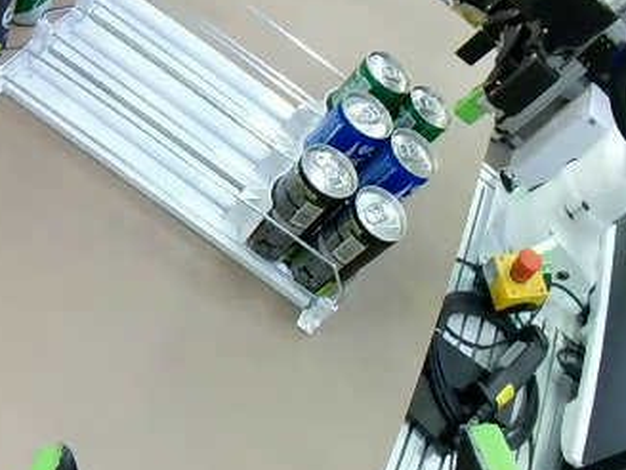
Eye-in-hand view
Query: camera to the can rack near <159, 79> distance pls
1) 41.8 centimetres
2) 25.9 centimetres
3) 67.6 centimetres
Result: 3)
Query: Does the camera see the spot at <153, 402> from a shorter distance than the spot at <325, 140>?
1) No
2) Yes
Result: 2)
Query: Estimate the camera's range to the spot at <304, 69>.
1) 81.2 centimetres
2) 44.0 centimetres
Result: 1)
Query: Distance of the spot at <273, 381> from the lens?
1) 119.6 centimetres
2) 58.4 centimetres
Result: 2)
